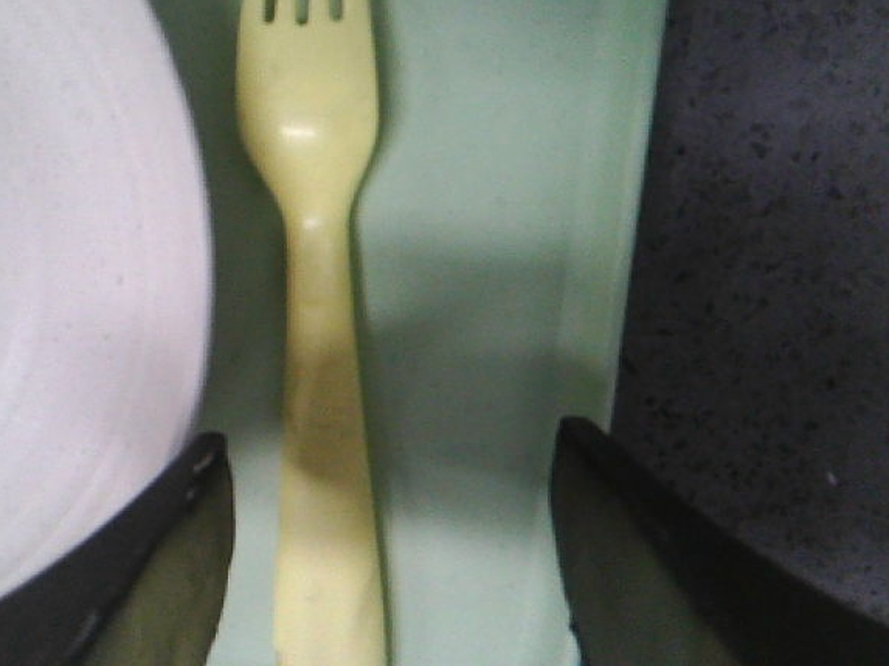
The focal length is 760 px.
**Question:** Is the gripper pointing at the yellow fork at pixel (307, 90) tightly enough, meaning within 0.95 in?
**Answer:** no

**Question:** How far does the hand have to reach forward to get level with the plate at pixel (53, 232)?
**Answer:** roughly 0.043 m

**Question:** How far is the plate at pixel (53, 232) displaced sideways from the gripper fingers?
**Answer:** 0.068 m left

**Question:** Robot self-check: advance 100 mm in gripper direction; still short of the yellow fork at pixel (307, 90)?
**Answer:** no

